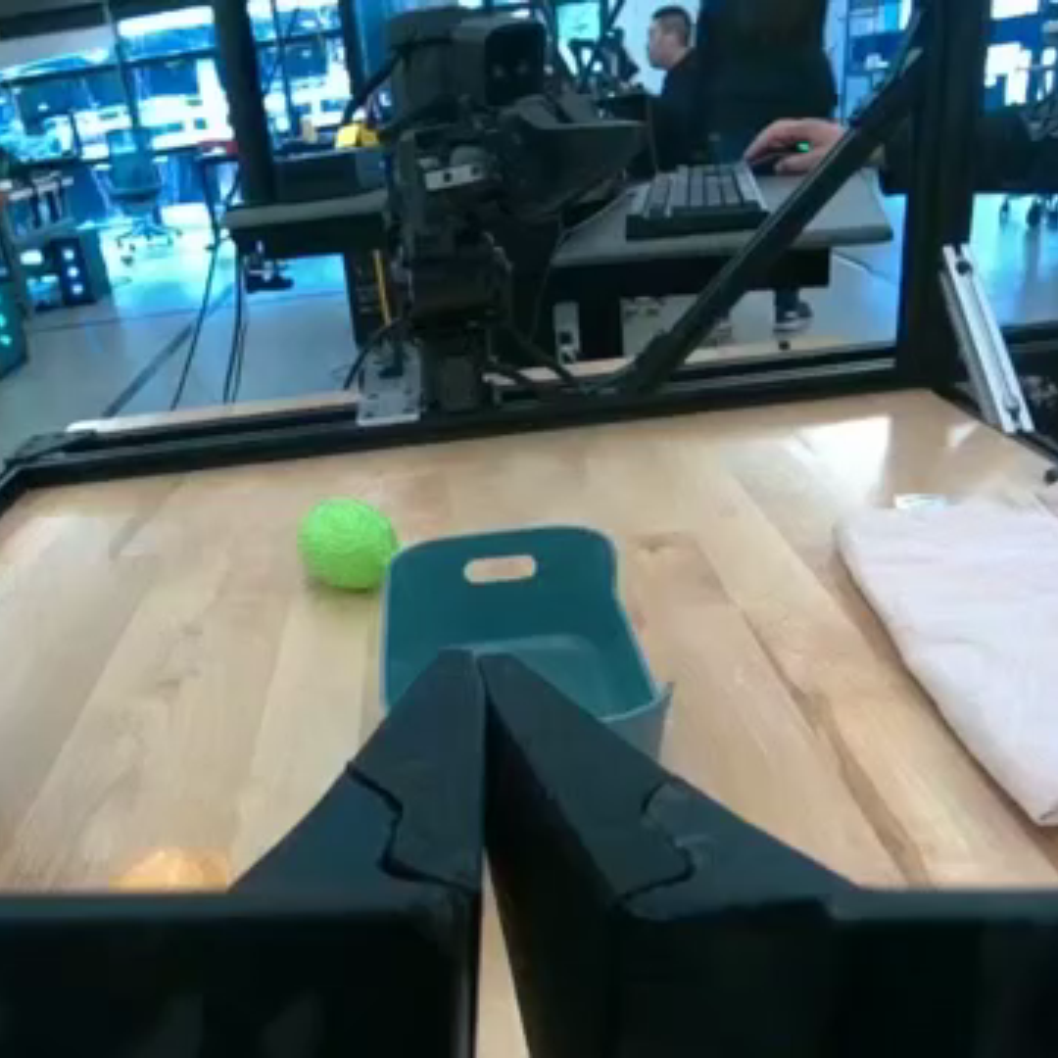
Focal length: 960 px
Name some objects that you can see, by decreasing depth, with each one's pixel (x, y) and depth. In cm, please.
1. black office chair: [133, 174], 480.1 cm
2. green ball: [345, 545], 52.3 cm
3. teal plastic bin: [568, 621], 43.8 cm

